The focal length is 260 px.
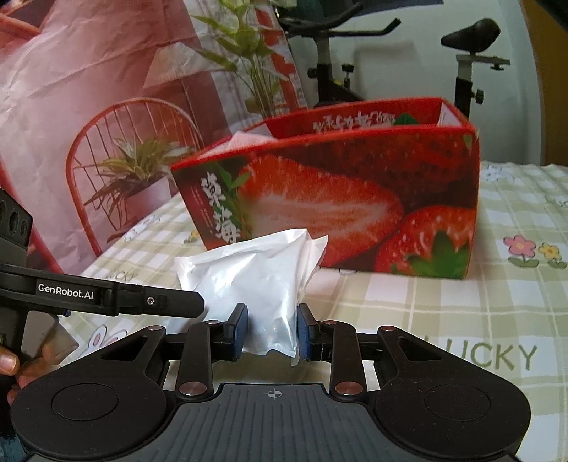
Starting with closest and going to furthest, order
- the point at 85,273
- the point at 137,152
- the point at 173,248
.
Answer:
the point at 173,248, the point at 85,273, the point at 137,152

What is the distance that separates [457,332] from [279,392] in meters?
0.166

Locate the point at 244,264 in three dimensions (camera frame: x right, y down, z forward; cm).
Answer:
(-1.9, 1.0, 17.7)

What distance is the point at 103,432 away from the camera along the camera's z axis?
0.118ft

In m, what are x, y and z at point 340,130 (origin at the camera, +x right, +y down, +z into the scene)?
(0.108, -0.186, 0.380)

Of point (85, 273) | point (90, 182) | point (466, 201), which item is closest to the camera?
point (466, 201)

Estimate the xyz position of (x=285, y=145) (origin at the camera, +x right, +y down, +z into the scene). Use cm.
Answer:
(1.1, -8.2, 20.0)

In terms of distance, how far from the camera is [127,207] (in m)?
0.638

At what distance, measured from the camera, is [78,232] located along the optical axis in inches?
21.77

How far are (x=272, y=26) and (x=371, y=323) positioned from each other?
109.6cm

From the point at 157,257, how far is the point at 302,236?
1.009 ft

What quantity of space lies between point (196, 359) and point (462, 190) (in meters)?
0.188

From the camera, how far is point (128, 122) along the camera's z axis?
0.576 m

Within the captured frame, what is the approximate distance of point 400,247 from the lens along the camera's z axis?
0.667ft

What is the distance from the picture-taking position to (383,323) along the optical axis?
0.614 ft

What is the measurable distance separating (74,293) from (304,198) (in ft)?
0.611

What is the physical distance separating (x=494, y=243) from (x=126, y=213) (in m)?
0.768

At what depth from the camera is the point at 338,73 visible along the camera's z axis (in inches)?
36.60

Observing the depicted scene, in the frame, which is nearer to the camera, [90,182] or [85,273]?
[85,273]

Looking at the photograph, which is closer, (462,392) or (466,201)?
(462,392)

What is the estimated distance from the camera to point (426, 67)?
827 mm

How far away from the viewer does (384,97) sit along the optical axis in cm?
106.9

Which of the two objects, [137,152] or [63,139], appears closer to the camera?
[63,139]
